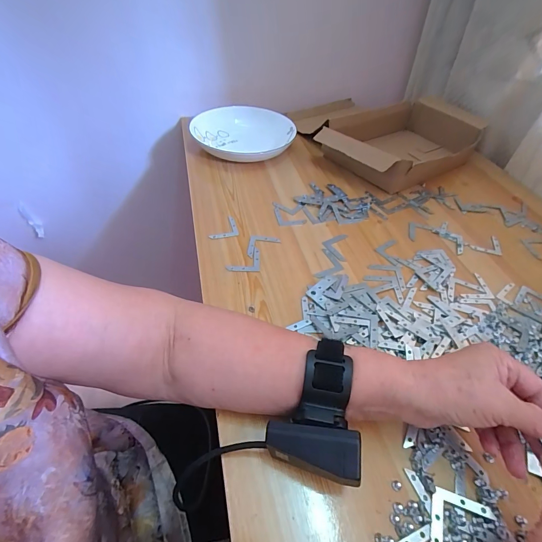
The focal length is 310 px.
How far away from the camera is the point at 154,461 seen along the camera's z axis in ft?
1.259

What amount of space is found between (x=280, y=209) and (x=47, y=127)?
3.175 feet

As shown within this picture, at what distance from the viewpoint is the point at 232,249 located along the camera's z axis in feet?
1.375

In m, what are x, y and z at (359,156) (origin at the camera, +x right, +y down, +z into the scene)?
(0.149, -0.192, 0.520)

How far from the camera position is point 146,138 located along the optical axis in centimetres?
98.7

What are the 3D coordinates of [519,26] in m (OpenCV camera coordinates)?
(0.481, -0.472, 0.600)

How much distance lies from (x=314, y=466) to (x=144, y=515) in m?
0.255

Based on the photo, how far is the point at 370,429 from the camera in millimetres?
271

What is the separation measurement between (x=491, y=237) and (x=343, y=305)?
29.7 cm

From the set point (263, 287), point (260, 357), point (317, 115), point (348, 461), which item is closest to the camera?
point (348, 461)

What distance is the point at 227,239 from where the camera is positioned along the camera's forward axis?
0.432 metres

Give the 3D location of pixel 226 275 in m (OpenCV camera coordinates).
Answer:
(-0.055, 0.005, 0.386)

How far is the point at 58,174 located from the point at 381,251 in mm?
1168

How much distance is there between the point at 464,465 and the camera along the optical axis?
0.258 metres

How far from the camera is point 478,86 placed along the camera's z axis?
694 millimetres

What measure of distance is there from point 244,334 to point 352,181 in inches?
16.28

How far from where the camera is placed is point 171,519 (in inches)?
14.53

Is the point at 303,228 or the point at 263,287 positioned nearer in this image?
the point at 263,287

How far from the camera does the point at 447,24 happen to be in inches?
31.04

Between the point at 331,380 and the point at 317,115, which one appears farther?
the point at 317,115

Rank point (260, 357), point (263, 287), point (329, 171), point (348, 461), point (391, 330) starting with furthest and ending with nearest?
point (329, 171), point (263, 287), point (391, 330), point (260, 357), point (348, 461)

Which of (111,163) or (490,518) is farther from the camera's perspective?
(111,163)

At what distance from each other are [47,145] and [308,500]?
1268mm
